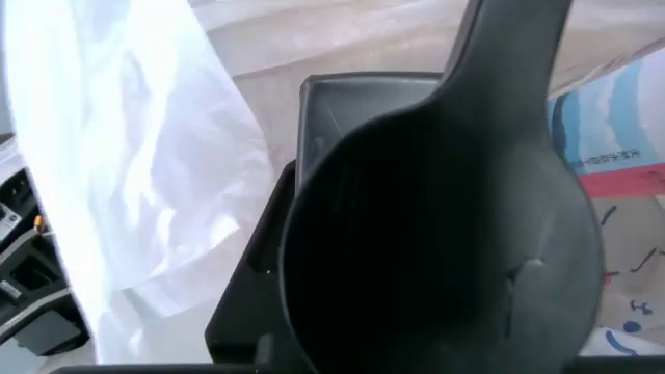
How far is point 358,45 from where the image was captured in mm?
203

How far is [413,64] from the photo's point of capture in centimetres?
20.5

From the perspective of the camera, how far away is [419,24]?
20.3 centimetres
